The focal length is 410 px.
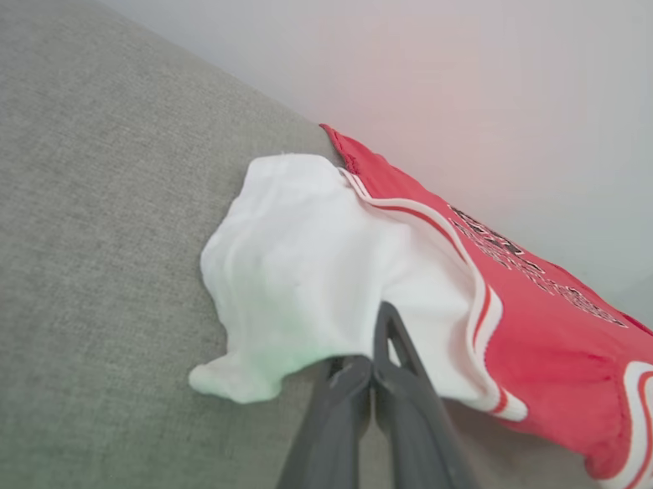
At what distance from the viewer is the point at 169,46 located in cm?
27.5

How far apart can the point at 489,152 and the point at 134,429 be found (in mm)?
480

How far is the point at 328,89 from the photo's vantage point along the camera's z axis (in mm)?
453

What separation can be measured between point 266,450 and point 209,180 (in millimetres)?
124

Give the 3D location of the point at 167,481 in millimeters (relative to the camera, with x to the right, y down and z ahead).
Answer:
(-44, 66, 118)

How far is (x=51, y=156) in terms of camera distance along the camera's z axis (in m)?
0.17

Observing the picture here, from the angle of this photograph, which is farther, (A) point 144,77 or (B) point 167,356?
(A) point 144,77

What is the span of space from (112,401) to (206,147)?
135mm

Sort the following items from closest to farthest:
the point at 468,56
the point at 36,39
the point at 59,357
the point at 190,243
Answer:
the point at 59,357
the point at 190,243
the point at 36,39
the point at 468,56

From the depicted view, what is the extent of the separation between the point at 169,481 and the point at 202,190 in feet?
0.40

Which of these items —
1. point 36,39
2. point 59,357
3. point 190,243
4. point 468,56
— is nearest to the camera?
point 59,357

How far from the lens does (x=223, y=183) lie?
208 millimetres

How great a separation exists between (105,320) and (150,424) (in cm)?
3.7

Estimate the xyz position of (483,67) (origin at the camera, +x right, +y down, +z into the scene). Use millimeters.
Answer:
(165, -188, 426)

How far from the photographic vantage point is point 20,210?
0.15 metres

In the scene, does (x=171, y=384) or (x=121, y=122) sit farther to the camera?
(x=121, y=122)

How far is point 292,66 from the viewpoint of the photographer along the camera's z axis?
1.442 ft

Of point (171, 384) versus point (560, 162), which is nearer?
point (171, 384)

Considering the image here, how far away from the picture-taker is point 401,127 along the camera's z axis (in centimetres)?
47.8

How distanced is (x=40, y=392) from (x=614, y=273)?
75.1 cm

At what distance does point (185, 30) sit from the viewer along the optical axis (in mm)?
421

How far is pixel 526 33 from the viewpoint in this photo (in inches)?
15.76

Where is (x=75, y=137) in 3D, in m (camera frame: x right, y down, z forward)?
(-0.104, -0.044, 0.183)
